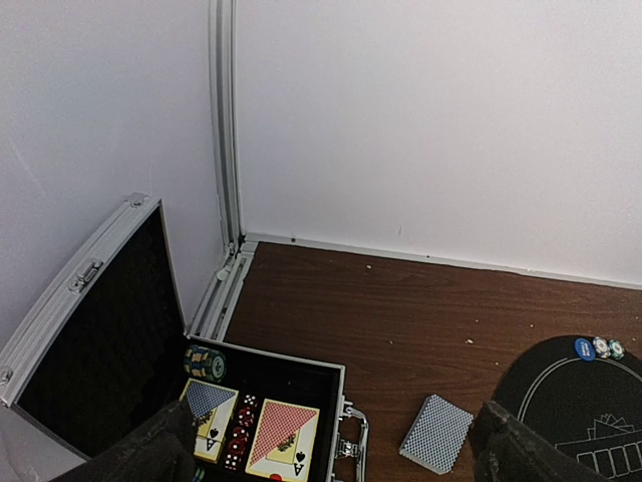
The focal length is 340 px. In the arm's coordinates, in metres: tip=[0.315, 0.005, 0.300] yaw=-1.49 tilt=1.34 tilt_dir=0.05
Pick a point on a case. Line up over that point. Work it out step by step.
Case: at (92, 360)
Where the gripper would land: below the image
Offset right in the image ≈ -0.178 m
Offset up in the image ≈ 0.072 m
Image right, in the arm's axes = (cos(yaw), sin(yaw)) = (cos(-1.49), sin(-1.49)) = (0.081, -0.997)
Image up, in the arm's axes = (-sin(yaw), cos(yaw)) = (0.997, 0.081)
Move = offset right × image right + offset up × image up = -0.178 × (0.081, -0.997) + 0.072 × (0.997, 0.081) = (0.057, 0.183) m
Goal = tip + move = (0.315, 0.005) + (0.057, 0.183) = (0.372, 0.188) m
Distance to move = √(0.057² + 0.183²) = 0.192 m
Lined up before moving (within 0.02 m)? 0.192 ≥ 0.02, so no
